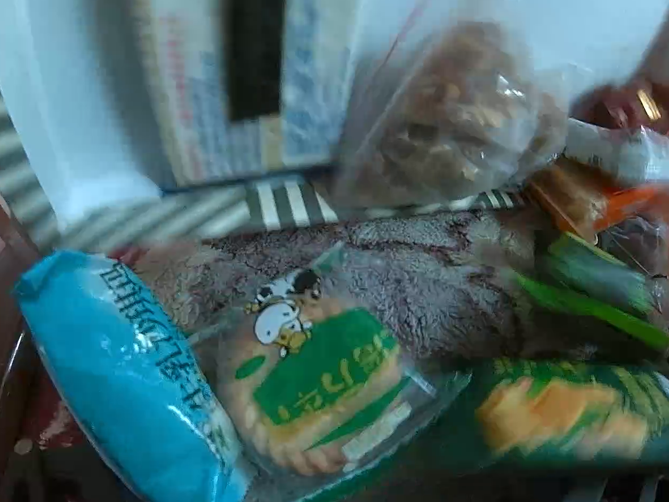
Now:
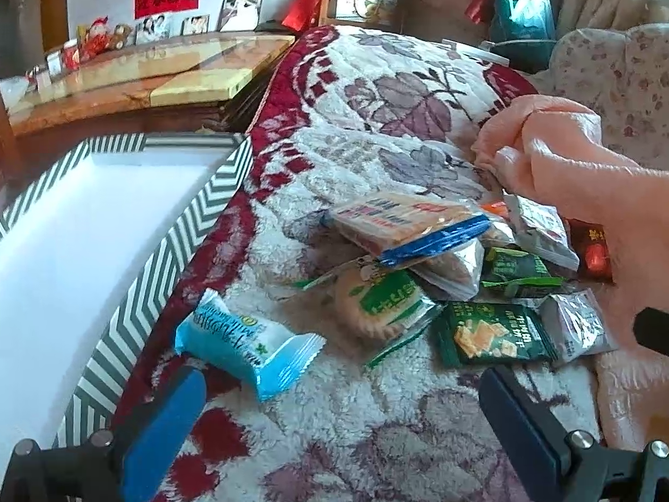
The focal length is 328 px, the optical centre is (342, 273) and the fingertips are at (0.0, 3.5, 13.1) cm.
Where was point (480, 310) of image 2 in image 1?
[554, 366]
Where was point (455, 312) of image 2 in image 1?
[495, 369]
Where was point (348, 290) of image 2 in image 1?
[234, 365]
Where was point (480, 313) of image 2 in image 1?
[553, 371]
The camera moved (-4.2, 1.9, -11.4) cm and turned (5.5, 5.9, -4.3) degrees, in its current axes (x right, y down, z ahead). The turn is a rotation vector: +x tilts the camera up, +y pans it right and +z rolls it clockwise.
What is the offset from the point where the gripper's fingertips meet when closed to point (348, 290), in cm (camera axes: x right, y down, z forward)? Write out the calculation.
Match in image 1: (234, 365)
Lens distortion: small
Without the rotation = (234, 365) rotated by (-5.5, -5.9, 4.3) degrees = (182, 394)
Disparity in x = 182 - 348 = -166 px
Pixels from centre = 182 - 342 = -160 px
Depth = (focal length * move right - pixels from centre * move ahead) / disparity = (328 * (-4.2) - (-160) * (-11.4)) / (-166) = (-1377.6 - 1824) / (-166) = -3201.6 / (-166) = 19.3 cm
Right of the camera = (x - centre x) * depth / focal length = (348 - 342) * 19.3 / 328 = 0.4 cm
Down from the camera = (y - centre y) * depth / focal length = (290 - 273) * 19.3 / 328 = 1.0 cm
Offset = (right, down, depth) - fingertips = (0.4, 1.0, 19.3) - (0.0, 3.5, 13.1) = (0.4, -2.5, 6.2) cm
Between the fingers? no
